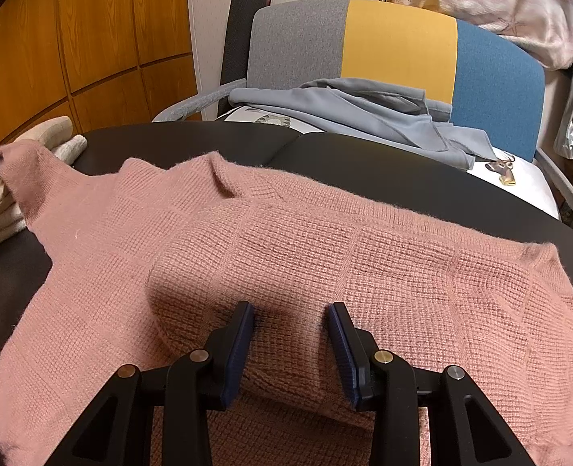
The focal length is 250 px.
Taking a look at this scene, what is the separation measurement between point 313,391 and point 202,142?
35.8 centimetres

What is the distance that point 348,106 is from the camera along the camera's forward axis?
599 millimetres

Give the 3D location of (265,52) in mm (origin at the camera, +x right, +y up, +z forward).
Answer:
(-81, 699, 769)

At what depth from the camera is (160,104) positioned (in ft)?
3.513

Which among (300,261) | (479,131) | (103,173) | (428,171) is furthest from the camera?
(479,131)

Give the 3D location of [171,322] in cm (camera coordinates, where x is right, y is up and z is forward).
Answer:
(-6.4, -4.9, 12.0)

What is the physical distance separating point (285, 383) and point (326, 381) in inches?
0.74

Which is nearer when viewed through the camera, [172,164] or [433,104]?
[172,164]

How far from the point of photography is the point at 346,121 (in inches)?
22.88

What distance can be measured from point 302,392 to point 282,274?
62 millimetres

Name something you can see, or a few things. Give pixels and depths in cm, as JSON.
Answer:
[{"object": "pink knit sweater", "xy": [290, 251], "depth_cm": 14.1}, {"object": "grey-blue garment", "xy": [351, 106], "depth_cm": 59.8}, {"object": "black round table", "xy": [371, 167], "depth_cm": 27.8}]

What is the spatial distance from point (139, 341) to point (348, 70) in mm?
889

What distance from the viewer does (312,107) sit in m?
0.615

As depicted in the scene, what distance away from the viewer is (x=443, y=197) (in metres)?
0.238

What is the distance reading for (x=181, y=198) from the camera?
0.663ft

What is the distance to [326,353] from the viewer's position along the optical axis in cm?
10.5

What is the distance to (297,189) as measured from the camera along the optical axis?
0.186 m

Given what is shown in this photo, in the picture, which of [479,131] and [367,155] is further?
[479,131]
